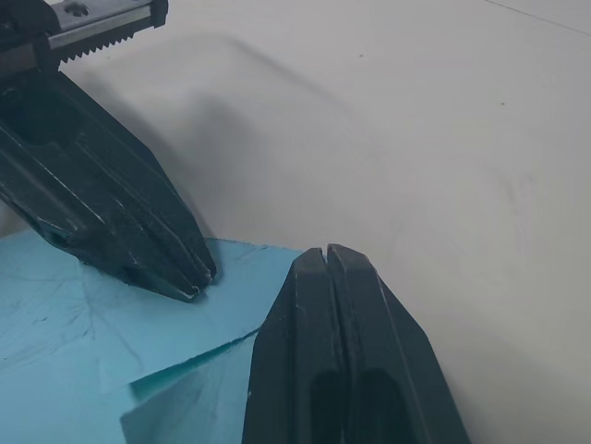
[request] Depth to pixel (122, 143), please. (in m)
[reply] Somewhere near 0.098 m.
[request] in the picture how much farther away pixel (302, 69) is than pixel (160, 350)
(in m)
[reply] by 0.090 m
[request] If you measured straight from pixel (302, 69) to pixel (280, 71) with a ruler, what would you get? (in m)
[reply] Roughly 0.011 m.
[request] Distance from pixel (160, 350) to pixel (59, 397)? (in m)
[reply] Roughly 0.025 m in a straight line.
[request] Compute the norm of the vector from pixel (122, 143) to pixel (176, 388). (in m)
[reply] Somewhere around 0.064 m.
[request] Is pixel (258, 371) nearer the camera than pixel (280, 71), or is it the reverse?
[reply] That's pixel (258, 371).
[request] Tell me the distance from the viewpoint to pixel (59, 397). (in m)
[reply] Its depth is about 0.083 m.
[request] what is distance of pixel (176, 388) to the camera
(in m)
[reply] About 0.080 m from the camera.
